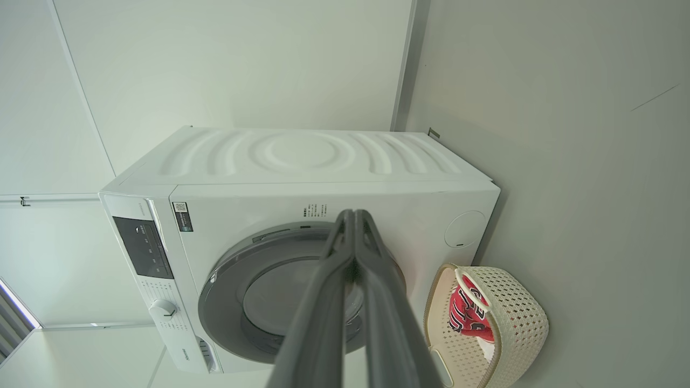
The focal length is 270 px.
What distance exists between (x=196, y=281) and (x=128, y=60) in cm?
73.5

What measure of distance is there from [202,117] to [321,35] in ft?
1.537

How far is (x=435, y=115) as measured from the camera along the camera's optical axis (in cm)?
81.2

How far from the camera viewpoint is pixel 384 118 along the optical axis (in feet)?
3.024

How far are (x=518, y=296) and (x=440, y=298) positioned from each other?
165 mm

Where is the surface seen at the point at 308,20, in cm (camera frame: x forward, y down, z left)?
(73.3, -55.9, 9.9)

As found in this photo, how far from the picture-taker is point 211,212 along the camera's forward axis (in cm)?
48.8

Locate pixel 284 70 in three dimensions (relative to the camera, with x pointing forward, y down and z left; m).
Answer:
(0.804, -0.451, 0.182)

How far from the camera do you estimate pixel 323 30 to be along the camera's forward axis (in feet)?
2.457

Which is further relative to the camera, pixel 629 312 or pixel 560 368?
pixel 560 368

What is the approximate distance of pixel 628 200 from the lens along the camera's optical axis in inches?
12.37

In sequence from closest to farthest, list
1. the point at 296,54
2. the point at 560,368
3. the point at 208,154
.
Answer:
the point at 560,368 → the point at 208,154 → the point at 296,54

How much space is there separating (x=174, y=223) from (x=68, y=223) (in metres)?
1.057

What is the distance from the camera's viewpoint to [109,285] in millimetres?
1271

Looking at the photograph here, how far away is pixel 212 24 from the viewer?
0.721 metres

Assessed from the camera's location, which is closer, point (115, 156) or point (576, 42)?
point (576, 42)

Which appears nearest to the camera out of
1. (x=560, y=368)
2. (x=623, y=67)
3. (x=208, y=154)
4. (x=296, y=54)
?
(x=623, y=67)

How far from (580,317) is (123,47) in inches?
49.88

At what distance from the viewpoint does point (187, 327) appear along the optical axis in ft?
2.154

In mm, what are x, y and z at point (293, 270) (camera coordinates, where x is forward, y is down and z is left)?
(546, 112, 104)

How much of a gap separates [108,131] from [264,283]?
0.846m

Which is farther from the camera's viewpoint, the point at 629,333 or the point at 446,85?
the point at 446,85

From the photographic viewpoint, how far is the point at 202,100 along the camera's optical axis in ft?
2.774
